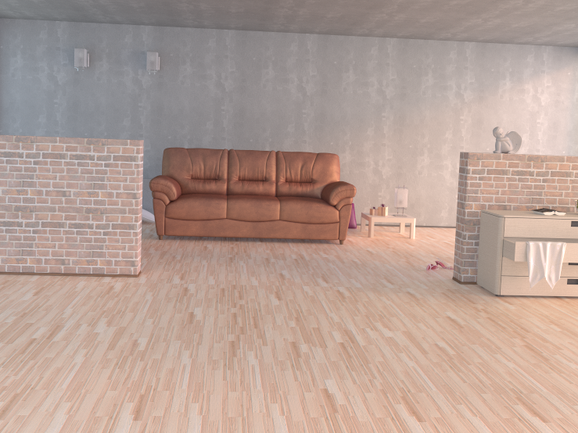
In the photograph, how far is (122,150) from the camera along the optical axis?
525 cm

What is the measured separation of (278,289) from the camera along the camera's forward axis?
5.14 meters

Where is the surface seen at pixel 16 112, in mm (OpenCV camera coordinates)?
(-3435, -1314, 8657)

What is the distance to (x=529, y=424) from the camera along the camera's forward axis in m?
2.85

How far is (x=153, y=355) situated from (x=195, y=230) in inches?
150

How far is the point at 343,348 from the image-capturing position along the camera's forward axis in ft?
12.3

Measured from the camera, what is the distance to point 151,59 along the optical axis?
856 cm

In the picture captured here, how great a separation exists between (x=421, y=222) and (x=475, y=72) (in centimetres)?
211

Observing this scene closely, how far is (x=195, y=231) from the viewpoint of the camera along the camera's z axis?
23.9ft

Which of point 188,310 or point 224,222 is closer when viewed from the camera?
point 188,310

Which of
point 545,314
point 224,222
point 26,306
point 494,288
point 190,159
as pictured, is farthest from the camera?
point 190,159

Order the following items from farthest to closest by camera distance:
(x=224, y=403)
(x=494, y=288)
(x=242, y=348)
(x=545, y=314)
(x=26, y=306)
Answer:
(x=494, y=288) → (x=545, y=314) → (x=26, y=306) → (x=242, y=348) → (x=224, y=403)

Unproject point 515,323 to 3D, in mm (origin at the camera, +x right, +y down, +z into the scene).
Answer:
(1431, 677, 4420)

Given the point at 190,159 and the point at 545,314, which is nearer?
the point at 545,314

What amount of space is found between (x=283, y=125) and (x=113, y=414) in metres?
6.53

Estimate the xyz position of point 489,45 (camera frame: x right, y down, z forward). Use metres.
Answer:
(2.64, -2.25, 9.09)

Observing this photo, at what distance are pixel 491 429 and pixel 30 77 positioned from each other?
7.57 m

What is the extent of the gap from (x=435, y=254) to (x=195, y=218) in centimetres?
250

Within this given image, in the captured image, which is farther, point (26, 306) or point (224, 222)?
point (224, 222)

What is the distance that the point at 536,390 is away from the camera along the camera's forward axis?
324cm

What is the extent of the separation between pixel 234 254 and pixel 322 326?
99.1 inches

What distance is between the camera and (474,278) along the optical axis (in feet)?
18.4

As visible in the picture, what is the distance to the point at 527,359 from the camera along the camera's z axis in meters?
3.69
